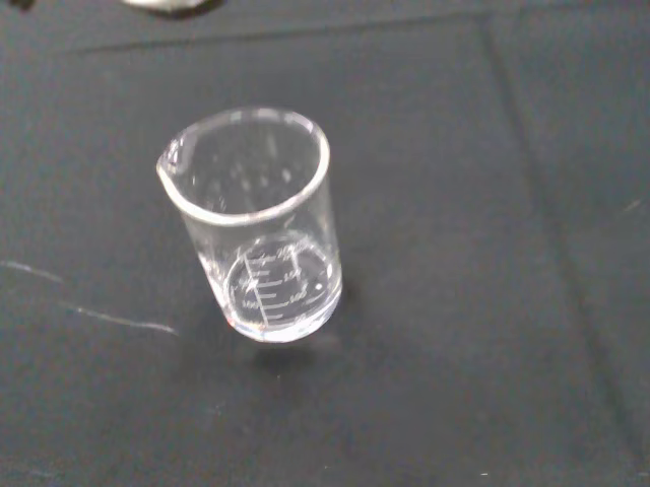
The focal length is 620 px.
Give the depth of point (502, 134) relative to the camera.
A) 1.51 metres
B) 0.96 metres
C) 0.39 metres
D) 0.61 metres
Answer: C) 0.39 metres
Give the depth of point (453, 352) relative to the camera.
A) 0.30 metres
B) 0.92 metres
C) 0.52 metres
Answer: A) 0.30 metres
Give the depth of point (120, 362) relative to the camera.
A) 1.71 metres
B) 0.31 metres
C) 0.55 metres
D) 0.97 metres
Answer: B) 0.31 metres
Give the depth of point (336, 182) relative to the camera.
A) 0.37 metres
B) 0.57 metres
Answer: A) 0.37 metres
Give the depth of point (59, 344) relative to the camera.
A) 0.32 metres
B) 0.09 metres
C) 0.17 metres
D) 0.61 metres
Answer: A) 0.32 metres
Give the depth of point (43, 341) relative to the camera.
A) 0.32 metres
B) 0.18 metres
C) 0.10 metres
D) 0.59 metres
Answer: A) 0.32 metres
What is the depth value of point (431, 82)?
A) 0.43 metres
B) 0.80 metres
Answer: A) 0.43 metres
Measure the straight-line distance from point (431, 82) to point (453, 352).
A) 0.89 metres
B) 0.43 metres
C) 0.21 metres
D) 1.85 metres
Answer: C) 0.21 metres
